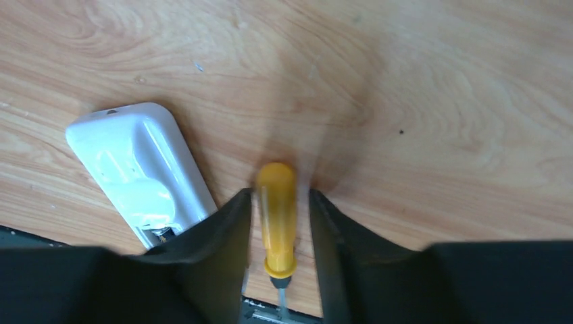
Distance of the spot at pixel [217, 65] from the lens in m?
0.115 m.
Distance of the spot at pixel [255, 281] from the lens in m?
0.203 m.
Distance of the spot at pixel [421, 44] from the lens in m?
0.102 m.
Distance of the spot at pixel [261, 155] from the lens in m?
0.138 m.
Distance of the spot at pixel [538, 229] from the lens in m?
0.147 m.
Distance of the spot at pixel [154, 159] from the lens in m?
0.123 m.
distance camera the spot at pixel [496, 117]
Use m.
0.115 m.
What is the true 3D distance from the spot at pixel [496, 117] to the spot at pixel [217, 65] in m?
0.113 m.
